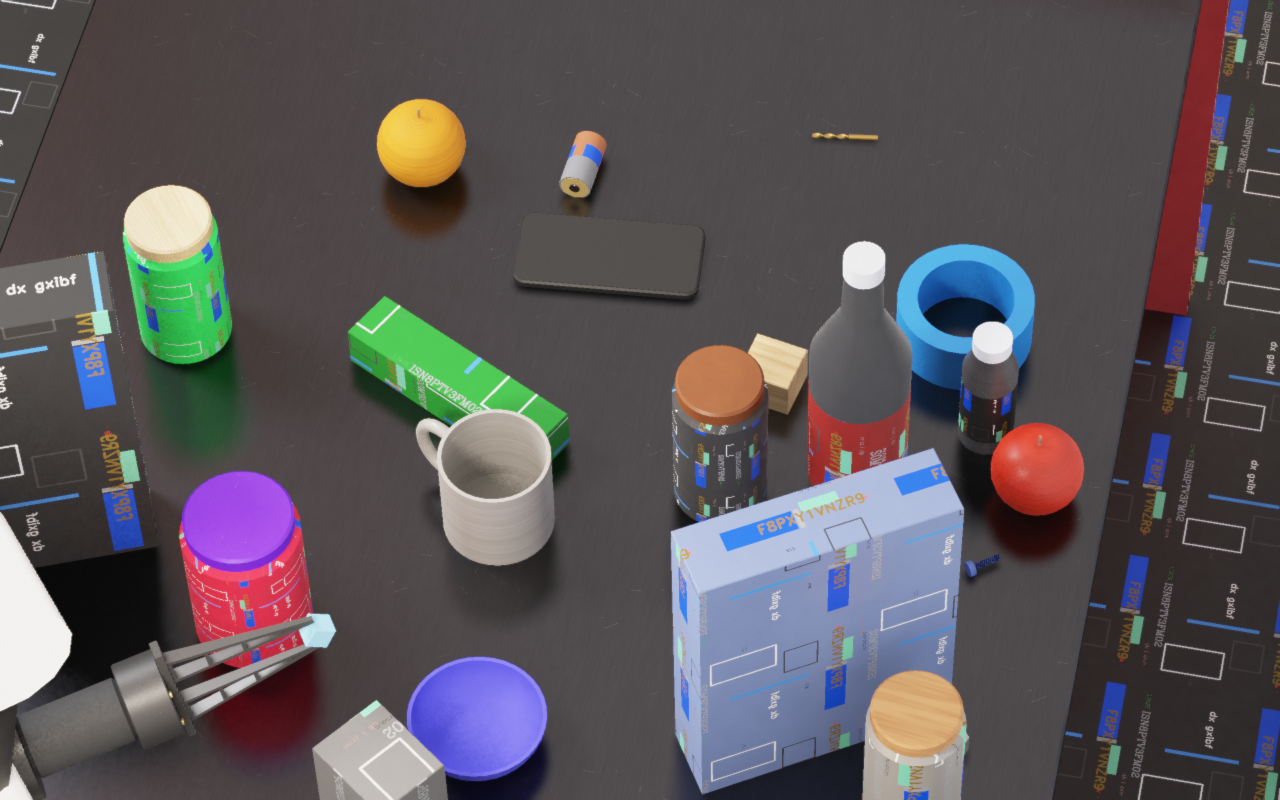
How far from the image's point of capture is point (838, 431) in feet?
10.780

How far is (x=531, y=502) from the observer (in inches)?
131.29

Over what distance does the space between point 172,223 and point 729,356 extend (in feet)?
1.465

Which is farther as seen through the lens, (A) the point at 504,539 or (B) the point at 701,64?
(B) the point at 701,64

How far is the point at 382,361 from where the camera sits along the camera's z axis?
3.465 meters

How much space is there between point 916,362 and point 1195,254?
1.288 meters

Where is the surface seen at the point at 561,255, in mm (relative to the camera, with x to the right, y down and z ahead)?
(-63, -116, 3549)

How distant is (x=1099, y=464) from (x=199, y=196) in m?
0.725

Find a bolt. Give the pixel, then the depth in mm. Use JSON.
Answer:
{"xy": [974, 567], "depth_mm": 3362}

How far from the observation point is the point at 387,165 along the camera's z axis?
357.4 centimetres

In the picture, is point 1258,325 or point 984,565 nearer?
point 984,565

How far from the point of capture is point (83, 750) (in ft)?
10.235

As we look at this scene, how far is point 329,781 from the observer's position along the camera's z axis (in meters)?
3.169

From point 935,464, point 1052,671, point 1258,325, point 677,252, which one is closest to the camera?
point 935,464

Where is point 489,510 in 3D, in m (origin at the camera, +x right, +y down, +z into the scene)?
(-0.113, 0.083, 3.325)

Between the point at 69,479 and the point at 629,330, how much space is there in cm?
47.9

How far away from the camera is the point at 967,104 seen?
364.4cm

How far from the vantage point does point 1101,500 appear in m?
3.410
